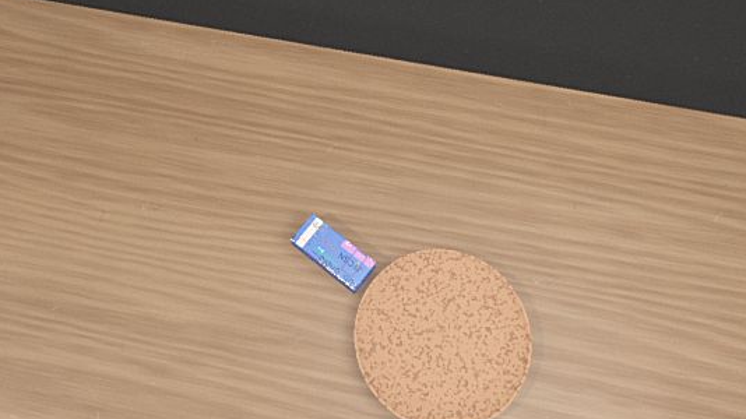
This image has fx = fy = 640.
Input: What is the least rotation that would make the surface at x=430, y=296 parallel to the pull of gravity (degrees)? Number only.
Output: 90
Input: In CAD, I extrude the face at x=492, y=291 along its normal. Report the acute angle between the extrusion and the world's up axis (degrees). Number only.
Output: 21
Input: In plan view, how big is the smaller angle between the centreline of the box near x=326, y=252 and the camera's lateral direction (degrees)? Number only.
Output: 38
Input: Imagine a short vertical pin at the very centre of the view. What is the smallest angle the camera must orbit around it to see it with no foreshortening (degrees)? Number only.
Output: 73
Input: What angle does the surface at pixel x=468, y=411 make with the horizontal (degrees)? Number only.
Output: 23
